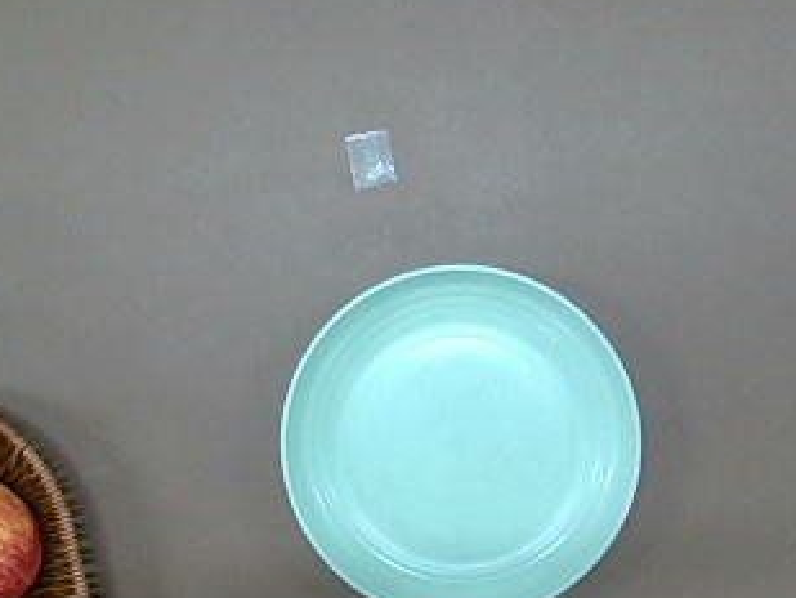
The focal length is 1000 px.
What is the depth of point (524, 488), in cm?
56.7
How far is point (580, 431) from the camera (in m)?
0.561
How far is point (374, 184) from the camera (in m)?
0.562
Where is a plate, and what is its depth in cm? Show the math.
Position in the image: (459, 426)
Opposite edges: (282, 444), (640, 444)
Span in the image = 640 − 282 = 358 px
True span ≈ 19.7 cm
Depth = focal length × true span / span in the image = 1000 × 19.7 / 358 = 55.0 cm
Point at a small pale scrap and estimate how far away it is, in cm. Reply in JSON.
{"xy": [369, 148], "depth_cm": 56.0}
